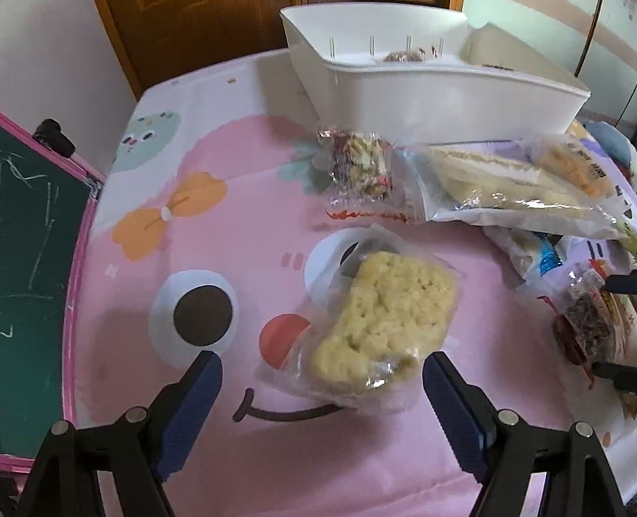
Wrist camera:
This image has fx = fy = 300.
The white plastic bin at (x=441, y=95) to the spot at pixel (x=451, y=83), how far (mm)?
Answer: Roughly 14 millimeters
Depth of the white plastic bin at (x=441, y=95) from the viewer (mm)?
Answer: Roughly 190 millimeters
Which is closer to the camera if you compare the spot at pixel (x=451, y=83) and the spot at pixel (x=539, y=374)?
Answer: The spot at pixel (x=539, y=374)
I need to know which of the spot at pixel (x=263, y=438) and the spot at pixel (x=318, y=190) is farther from the camera.
Answer: The spot at pixel (x=318, y=190)
